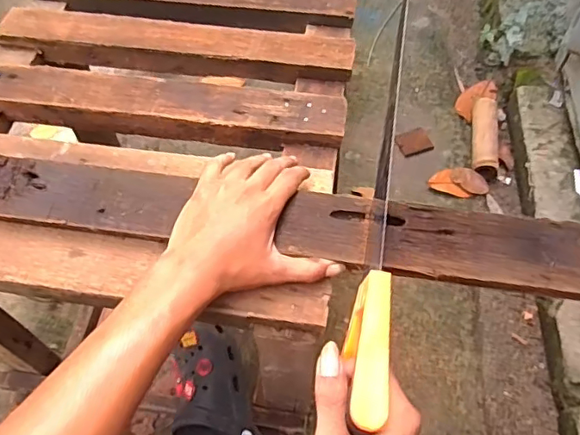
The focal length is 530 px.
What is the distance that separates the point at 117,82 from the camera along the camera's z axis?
0.60 m

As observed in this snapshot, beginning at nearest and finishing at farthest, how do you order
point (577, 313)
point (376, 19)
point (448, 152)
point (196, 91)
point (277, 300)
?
point (277, 300), point (196, 91), point (577, 313), point (448, 152), point (376, 19)

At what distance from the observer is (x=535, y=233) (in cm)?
46.5

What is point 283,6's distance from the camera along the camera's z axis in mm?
689

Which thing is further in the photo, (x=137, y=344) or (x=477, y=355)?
(x=477, y=355)

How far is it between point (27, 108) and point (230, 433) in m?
0.46

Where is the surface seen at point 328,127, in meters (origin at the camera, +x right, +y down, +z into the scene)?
(0.041, -0.101, 0.581)

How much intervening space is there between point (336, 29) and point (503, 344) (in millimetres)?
581

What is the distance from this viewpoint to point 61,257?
1.593 ft

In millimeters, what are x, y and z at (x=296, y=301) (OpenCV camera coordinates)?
(4, 71, 472)

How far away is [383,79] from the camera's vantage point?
3.967 ft

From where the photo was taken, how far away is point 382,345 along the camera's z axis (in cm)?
35.6

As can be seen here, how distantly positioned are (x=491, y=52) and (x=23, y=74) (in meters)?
1.02

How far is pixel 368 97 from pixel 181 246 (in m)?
0.84

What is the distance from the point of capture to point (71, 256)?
486 mm

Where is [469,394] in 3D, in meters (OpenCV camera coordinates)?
(0.272, 0.269, 0.858)

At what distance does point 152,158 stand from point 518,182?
2.539 ft

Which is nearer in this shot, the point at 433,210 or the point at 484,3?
the point at 433,210

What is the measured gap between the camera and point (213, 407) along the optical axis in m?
0.69

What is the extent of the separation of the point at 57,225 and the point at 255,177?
0.19 meters

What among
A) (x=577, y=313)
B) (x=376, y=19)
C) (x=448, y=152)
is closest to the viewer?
(x=577, y=313)

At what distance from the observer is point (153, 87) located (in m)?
0.60

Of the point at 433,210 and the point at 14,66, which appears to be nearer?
the point at 433,210
